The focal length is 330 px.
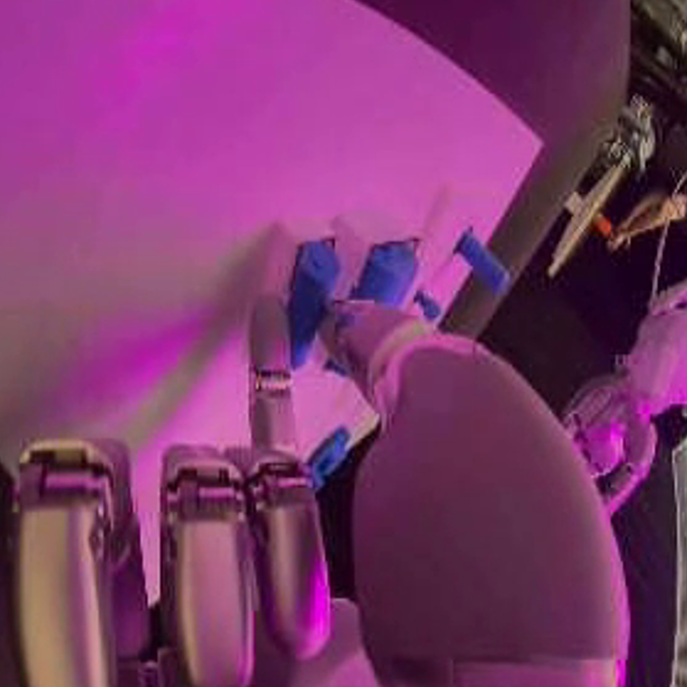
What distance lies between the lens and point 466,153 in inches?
7.40

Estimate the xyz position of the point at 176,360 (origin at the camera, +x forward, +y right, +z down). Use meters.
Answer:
(0.121, -0.066, 0.004)

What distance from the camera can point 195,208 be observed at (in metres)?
0.09

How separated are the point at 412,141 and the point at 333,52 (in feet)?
0.21

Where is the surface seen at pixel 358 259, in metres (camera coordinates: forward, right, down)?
(0.140, 0.006, -0.028)

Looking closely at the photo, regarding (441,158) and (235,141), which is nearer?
(235,141)

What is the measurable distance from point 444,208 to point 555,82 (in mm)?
146

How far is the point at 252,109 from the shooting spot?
0.09 metres

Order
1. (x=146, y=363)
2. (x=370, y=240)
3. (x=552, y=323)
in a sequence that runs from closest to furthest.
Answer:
1. (x=146, y=363)
2. (x=370, y=240)
3. (x=552, y=323)

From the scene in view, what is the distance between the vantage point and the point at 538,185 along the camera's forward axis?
1.158 ft

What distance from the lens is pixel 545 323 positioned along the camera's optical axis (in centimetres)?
174.2

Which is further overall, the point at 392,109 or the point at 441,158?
the point at 441,158

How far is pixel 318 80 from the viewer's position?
96 millimetres

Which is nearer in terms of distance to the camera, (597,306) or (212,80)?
(212,80)

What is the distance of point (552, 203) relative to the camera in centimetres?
48.4

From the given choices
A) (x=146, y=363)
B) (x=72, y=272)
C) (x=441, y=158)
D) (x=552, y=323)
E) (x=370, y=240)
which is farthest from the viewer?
(x=552, y=323)

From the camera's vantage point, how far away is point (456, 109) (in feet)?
0.51

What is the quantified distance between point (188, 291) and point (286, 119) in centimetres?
5.6

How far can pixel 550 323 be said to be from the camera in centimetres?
175.4

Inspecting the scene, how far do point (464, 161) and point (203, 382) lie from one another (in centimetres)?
18.0

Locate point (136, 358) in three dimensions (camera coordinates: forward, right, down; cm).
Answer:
(10.5, -7.4, 0.2)

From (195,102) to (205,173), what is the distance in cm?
1.8

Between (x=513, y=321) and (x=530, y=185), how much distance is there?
149.6cm
